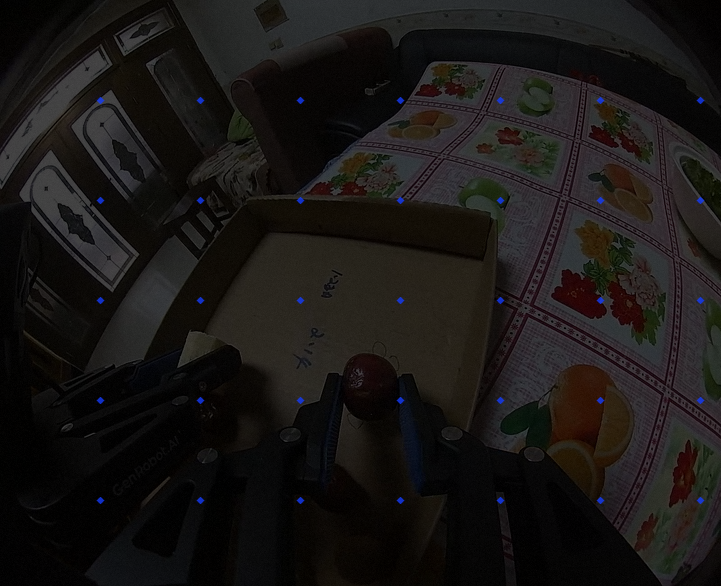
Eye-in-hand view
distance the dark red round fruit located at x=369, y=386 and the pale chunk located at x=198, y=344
102 mm.
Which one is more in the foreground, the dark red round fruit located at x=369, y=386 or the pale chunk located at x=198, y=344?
The dark red round fruit.
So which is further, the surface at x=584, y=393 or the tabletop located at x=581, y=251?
The tabletop located at x=581, y=251.
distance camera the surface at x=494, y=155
222 mm.
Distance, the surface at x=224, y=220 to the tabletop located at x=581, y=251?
2062 mm.
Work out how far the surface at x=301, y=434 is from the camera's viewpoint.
74 mm.
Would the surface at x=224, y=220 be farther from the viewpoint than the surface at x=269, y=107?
Yes.
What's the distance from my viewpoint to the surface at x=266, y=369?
166 mm.
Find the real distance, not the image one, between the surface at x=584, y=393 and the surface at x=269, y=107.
1254 mm.
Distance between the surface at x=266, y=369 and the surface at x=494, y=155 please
274 mm.
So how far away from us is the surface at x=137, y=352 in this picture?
1542 mm.
